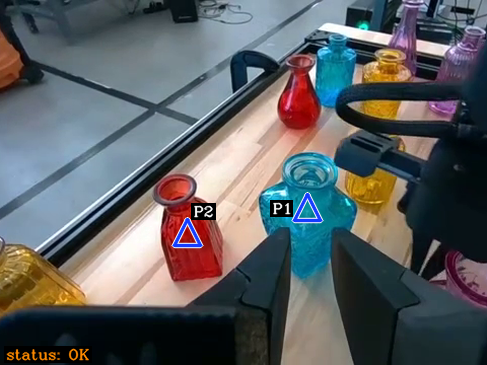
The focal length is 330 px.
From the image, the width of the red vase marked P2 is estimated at 5.2 centimeters.
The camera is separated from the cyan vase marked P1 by 27.1 centimeters.
